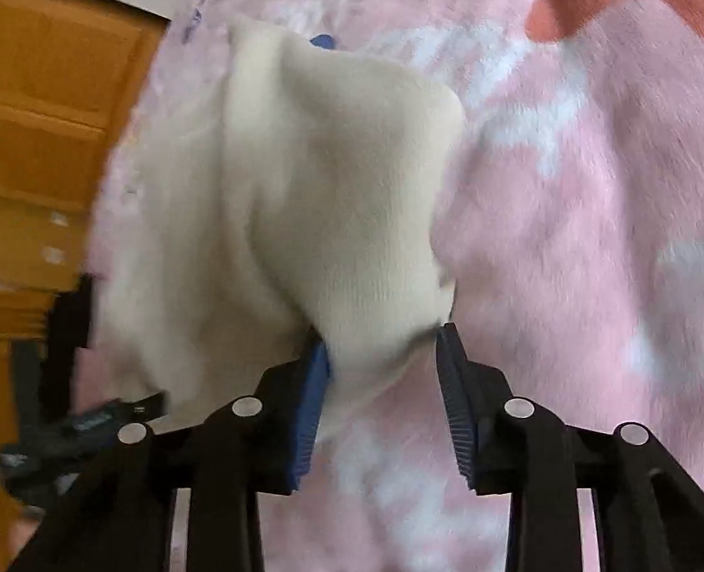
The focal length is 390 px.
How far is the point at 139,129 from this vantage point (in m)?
0.769

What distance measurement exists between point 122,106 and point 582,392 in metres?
1.947

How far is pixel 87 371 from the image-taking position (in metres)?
0.840

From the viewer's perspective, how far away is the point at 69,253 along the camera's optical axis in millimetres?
1594

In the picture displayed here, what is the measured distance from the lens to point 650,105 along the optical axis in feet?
0.318

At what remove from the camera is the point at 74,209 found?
5.469 feet

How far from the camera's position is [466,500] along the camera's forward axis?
141mm

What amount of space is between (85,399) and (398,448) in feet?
3.298

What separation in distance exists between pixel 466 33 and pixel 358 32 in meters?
0.088

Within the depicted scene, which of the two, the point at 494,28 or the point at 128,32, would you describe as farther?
the point at 128,32

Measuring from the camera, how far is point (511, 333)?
0.130 metres

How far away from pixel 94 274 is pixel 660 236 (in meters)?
1.327

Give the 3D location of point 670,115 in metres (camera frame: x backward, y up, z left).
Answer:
(-0.092, 0.056, -0.110)

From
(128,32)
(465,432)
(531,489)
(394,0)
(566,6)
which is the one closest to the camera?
(531,489)

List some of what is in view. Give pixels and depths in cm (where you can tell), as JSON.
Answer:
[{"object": "cream garment", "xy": [319, 174]}, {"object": "pink blanket", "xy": [667, 199], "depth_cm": 9.5}]

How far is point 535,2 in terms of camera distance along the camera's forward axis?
0.413 ft

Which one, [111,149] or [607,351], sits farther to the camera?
[111,149]

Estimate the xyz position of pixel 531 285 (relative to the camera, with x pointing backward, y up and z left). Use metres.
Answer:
(-0.126, -0.001, -0.063)
